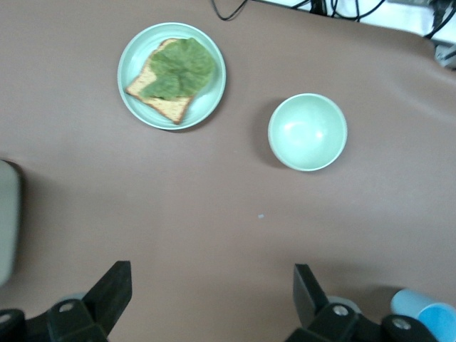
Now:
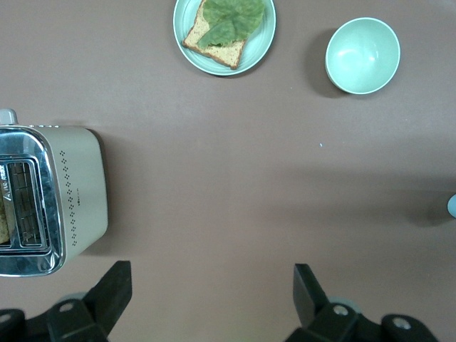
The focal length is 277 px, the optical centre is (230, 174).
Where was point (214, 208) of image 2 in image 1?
[135, 269]
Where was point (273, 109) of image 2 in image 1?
[214, 171]
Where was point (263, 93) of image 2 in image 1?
[205, 153]
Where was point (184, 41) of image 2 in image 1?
[127, 88]
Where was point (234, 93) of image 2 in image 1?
[174, 148]
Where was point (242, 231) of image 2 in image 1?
[164, 299]
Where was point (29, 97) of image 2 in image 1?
out of view
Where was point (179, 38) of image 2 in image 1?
[124, 84]
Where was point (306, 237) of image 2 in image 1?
[234, 316]
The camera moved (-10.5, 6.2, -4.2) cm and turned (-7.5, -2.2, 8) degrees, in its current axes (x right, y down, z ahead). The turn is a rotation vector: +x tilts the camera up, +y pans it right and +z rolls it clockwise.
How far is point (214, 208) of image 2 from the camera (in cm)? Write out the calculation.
Match in image 1: (135, 269)
Lens distortion: small
Corrected for the turn = (135, 269) rotated by (7.5, 2.2, -8) degrees = (161, 240)
Shift in x = 161 − 214 = -53 px
Pixels from centre = 161 − 230 = -69 px
Depth = (focal length × move right − pixels from centre × move ahead) / shift = (277 × (-10.5) − (-69) × (-4.2)) / (-53) = (-2908.5 − 289.8) / (-53) = -3198.3 / (-53) = 60.3 cm
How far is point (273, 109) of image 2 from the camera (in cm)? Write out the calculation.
Match in image 1: (214, 171)
Lens distortion: small
Corrected for the turn = (214, 171) rotated by (7.5, 2.2, -8) degrees = (222, 136)
Shift in x = 222 − 273 = -51 px
Pixels from centre = 222 − 230 = -8 px
Depth = (focal length × move right − pixels from centre × move ahead) / shift = (277 × (-10.5) − (-8) × (-4.2)) / (-51) = (-2908.5 − 33.6) / (-51) = -2942.1 / (-51) = 57.7 cm
